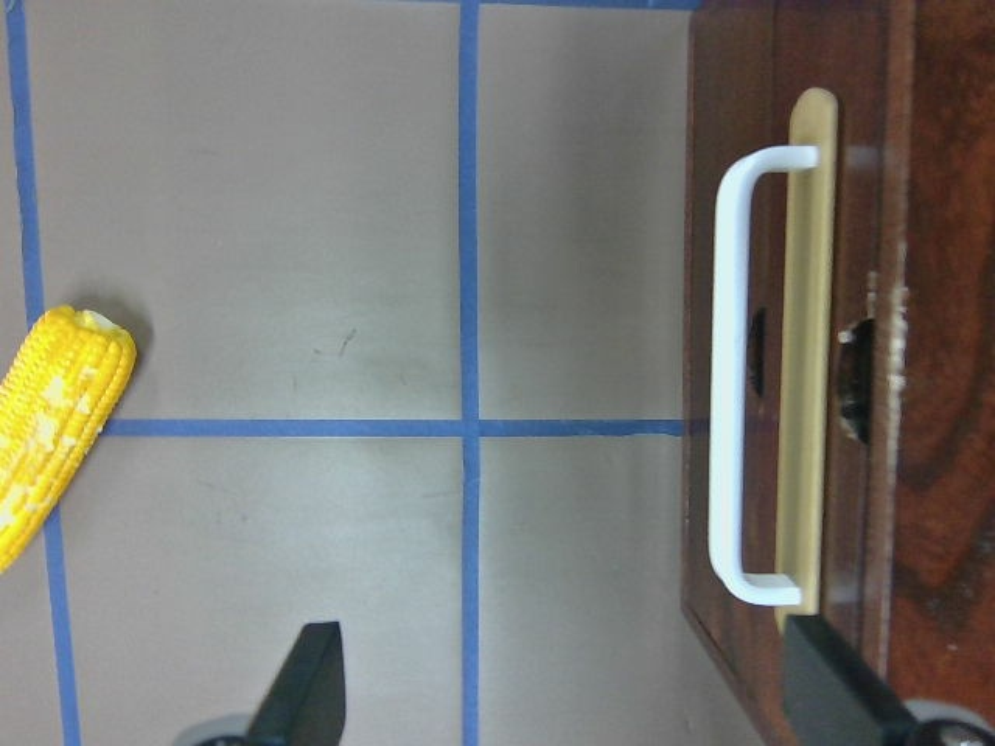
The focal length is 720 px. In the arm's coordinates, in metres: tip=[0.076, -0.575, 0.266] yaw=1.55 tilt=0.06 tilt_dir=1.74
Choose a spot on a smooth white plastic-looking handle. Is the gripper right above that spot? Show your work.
Smooth white plastic-looking handle: pixel (757, 589)
Going straight down, the gripper lands at: (501, 428)
Gap right in the picture ≈ 0.086 m
Gap up in the picture ≈ -0.034 m
Picture right, in the arm's axes = (cos(yaw), sin(yaw)) = (cos(1.55), sin(1.55)) = (0.021, 1.000)
Picture up, in the arm's axes = (-sin(yaw), cos(yaw)) = (-1.000, 0.021)
Move = gap right × picture right + gap up × picture up = 0.086 × (0.021, 1.000) + (-0.034) × (-1.000, 0.021) = (0.036, 0.085) m
Target = tip + move = (0.076, -0.575) + (0.036, 0.085) = (0.112, -0.490) m
Length of the move = √(0.036² + 0.085²) = 0.092 m
Lined up (within 0.02 m)? 0.092 ≥ 0.02, so no
